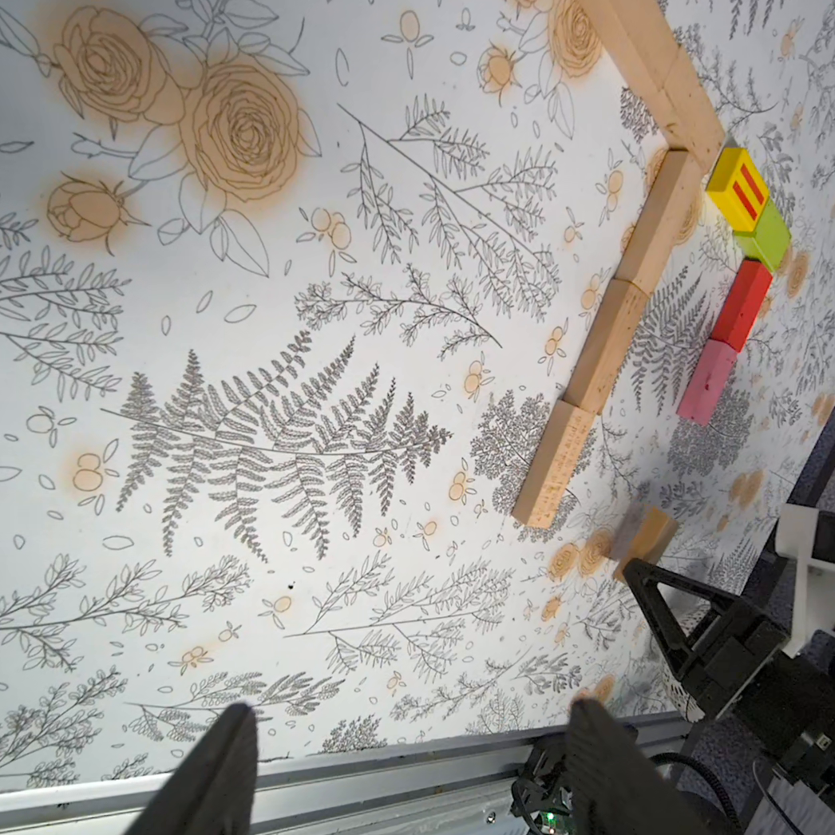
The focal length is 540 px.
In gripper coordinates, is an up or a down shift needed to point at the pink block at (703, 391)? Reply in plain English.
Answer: In the gripper frame, the vertical direction toward the pink block at (703, 391) is down.
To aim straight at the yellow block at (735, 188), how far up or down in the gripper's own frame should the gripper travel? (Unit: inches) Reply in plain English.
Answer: The up/down move of the end effector in its own frame that lines it up with the yellow block at (735, 188) is 2.2 in up.
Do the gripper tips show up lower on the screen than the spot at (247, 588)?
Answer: Yes.
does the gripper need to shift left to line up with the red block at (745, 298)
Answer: No.
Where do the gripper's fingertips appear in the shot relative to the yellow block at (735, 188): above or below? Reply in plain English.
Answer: In the shot, the gripper's fingertips are below the yellow block at (735, 188).
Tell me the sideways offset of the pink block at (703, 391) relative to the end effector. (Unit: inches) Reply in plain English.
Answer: Taken left-right from the claw, the pink block at (703, 391) is located 9.1 in right.
